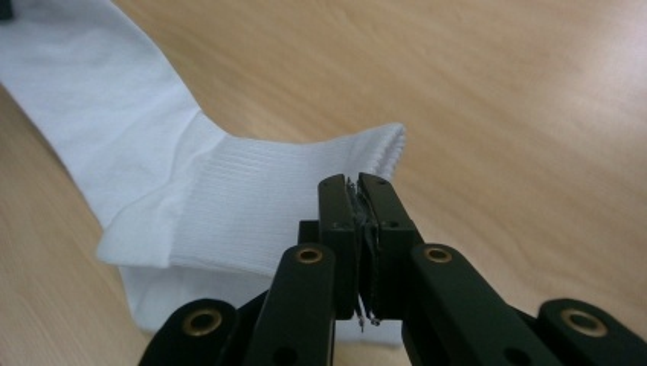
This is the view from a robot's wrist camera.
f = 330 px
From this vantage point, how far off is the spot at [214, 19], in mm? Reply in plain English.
In camera coordinates, the spot at [214, 19] has a depth of 303 millimetres.

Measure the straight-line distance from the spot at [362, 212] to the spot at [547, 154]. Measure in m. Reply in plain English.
Measured in 3D, the distance from the spot at [362, 212] to the spot at [547, 154] is 0.185 metres.

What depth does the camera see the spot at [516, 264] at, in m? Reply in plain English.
The distance between the lens and the spot at [516, 264] is 0.182 metres.

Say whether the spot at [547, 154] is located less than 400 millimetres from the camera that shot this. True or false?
true

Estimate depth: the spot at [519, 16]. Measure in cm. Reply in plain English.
Along the camera's viewing axis, the spot at [519, 16] is 27.9 centimetres out.

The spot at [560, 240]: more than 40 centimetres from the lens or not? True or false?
false

